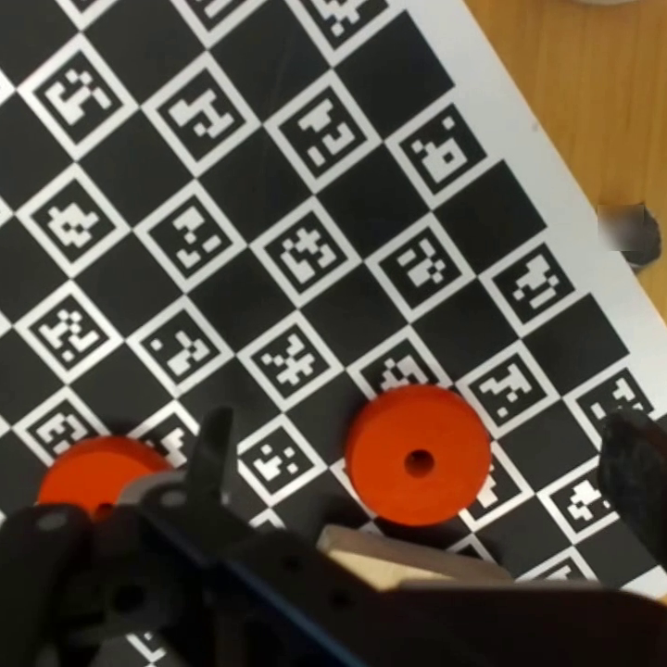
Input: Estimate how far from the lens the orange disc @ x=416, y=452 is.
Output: Around 17.6 cm
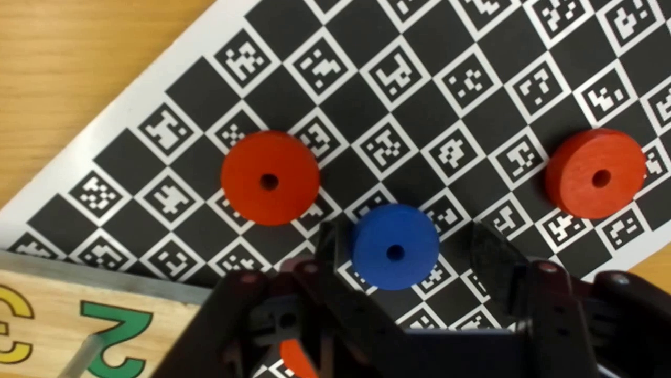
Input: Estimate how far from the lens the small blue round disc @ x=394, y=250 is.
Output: Around 16.4 cm
